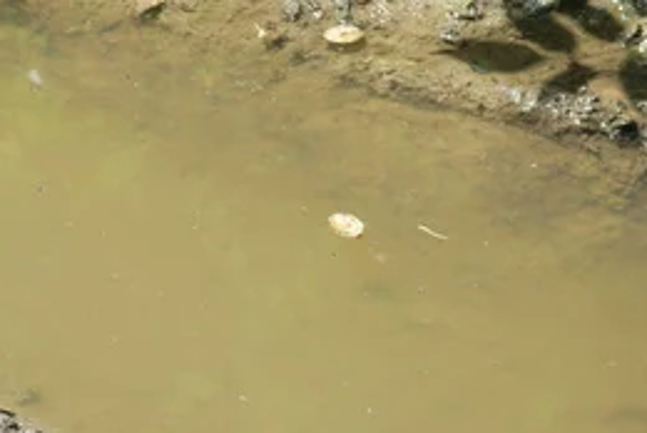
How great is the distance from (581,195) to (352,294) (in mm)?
848

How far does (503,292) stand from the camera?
145 inches

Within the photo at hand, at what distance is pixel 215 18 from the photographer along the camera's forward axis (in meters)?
4.56

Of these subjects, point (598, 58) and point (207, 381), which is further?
point (598, 58)

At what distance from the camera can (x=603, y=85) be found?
170 inches

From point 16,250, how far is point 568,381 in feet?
5.22

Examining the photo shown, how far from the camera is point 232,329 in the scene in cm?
352

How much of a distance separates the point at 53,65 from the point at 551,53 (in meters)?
1.68

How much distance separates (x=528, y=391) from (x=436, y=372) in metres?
0.25

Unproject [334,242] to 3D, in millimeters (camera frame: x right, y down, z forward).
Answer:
(32, 77, 3781)

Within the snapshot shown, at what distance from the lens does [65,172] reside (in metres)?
3.92

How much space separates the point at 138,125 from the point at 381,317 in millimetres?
1073

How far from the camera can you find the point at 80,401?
3.32m

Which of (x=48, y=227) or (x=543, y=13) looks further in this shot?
(x=543, y=13)

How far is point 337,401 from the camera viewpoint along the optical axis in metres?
3.38

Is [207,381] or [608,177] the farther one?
[608,177]

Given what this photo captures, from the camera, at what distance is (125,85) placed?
425cm

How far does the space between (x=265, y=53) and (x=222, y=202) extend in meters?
0.78

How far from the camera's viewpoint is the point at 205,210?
12.6 ft

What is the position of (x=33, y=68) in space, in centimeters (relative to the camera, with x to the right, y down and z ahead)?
(-97, -50, 430)

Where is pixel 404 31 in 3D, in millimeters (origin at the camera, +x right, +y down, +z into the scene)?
(280, -646, 4528)
